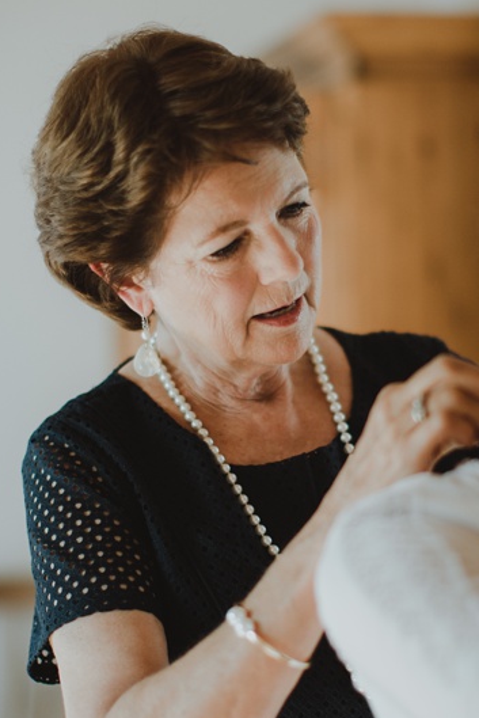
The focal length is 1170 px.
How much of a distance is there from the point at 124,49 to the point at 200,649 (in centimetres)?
60

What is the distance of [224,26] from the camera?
12.9 ft

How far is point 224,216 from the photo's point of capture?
3.77 ft

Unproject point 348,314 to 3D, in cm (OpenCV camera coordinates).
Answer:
(27, -11, 292)

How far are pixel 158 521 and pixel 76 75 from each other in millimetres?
452

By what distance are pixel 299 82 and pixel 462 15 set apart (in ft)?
1.53

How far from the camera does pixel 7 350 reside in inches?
151

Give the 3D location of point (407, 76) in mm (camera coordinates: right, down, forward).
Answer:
(427, -716, 2969)

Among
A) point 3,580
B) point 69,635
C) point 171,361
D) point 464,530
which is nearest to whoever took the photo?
point 464,530

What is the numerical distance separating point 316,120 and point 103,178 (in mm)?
1846

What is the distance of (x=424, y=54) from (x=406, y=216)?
0.41 m

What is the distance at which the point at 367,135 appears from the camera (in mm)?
2916

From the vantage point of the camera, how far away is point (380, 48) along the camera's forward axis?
9.44 ft

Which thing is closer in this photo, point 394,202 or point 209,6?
point 394,202

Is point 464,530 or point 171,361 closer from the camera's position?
point 464,530

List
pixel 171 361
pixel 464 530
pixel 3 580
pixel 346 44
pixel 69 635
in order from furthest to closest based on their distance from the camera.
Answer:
1. pixel 3 580
2. pixel 346 44
3. pixel 171 361
4. pixel 69 635
5. pixel 464 530

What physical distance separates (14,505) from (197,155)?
288 cm

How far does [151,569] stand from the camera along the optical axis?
45.1 inches

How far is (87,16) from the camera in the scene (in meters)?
3.87

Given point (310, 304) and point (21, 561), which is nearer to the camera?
point (310, 304)

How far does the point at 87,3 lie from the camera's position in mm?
3869

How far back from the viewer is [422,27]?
293cm

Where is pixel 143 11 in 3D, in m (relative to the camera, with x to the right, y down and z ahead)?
(-0.32, -1.14, 3.88)
